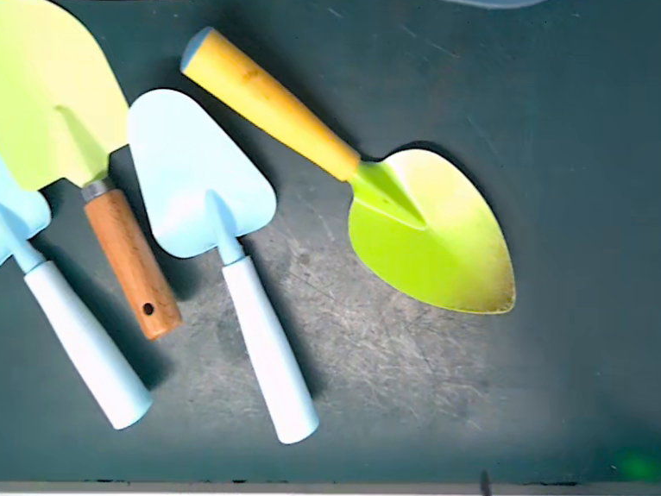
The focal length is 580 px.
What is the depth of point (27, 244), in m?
0.340
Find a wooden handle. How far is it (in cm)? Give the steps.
Pixel: (111, 216)
Edges: (100, 194), (167, 332)
Apparent size = sqrt((167 - 100)**2 + (332 - 194)**2) = 153 px
Physical size ~ 7.9 cm
Distance = focal length * physical size / apparent size = 580 * 7.9 / 153 = 29.9 cm
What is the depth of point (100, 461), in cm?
38.4
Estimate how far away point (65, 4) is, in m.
0.312
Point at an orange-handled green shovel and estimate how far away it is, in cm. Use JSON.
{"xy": [427, 237], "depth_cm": 32.7}
